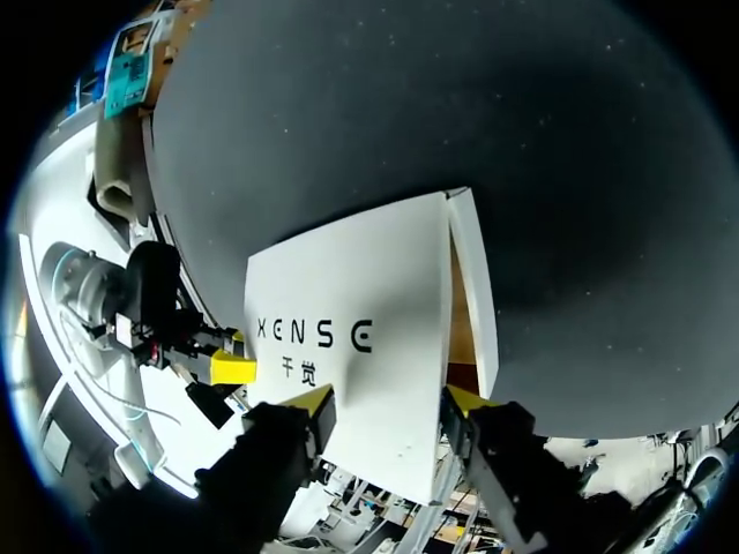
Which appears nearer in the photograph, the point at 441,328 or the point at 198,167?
the point at 441,328

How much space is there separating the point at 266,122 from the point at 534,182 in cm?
21.5

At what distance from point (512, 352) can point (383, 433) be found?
11.3 centimetres

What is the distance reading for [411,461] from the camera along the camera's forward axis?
0.343 feet

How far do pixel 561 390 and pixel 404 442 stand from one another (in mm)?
150

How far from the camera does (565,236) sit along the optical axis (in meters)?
0.105

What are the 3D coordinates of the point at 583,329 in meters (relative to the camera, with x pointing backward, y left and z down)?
(-0.123, -0.136, 0.024)

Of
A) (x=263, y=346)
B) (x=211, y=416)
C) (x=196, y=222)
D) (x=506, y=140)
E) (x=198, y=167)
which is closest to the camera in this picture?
(x=506, y=140)

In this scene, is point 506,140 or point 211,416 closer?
point 506,140

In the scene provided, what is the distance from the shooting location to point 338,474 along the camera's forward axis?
3.761 m

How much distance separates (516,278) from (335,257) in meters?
0.112

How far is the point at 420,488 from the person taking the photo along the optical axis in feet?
0.325

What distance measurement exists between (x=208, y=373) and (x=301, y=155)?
21.2cm

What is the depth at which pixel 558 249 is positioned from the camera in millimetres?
112

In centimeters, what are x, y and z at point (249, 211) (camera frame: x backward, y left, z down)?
(-23.0, 15.1, -9.3)

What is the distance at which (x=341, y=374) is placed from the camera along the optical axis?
0.453 ft

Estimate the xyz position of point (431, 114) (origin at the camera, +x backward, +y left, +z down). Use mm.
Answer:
(-106, -26, -101)

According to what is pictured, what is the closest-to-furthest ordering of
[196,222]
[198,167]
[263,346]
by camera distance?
[263,346] → [198,167] → [196,222]

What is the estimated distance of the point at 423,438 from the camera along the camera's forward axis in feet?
0.338

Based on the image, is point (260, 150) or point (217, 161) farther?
point (217, 161)

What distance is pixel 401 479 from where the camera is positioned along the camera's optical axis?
0.106 metres

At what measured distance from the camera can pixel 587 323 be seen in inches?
4.73

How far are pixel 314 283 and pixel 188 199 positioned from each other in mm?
388
